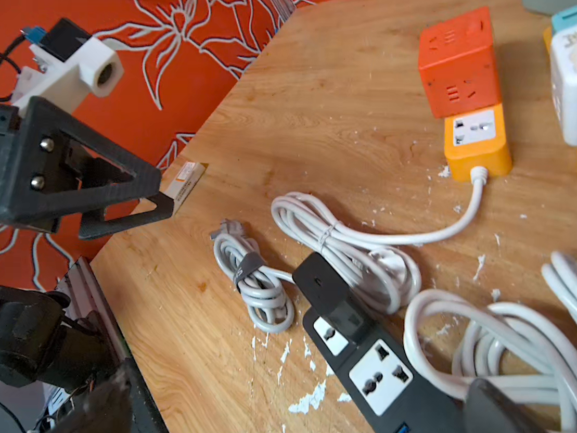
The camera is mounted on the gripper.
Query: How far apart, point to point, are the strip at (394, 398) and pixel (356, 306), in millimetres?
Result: Roughly 58 millimetres
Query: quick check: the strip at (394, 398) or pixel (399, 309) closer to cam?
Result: The strip at (394, 398)
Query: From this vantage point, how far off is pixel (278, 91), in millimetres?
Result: Roughly 628 millimetres
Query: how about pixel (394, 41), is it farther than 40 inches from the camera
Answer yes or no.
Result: No
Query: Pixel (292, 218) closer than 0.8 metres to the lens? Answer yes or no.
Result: Yes
